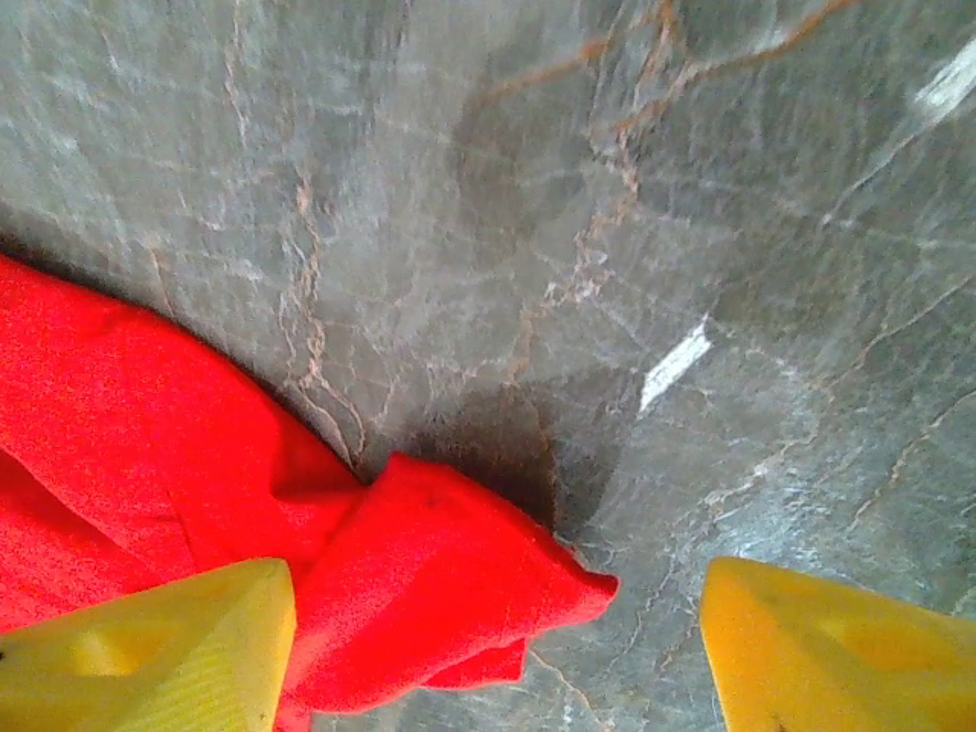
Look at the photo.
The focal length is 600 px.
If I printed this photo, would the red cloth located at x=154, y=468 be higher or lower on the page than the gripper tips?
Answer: Higher.
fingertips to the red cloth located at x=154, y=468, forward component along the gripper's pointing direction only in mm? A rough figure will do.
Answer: ~62 mm.
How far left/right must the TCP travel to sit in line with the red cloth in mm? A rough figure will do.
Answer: 92 mm to the left.
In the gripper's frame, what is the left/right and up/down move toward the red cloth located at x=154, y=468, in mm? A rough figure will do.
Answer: 92 mm to the left, 23 mm down.
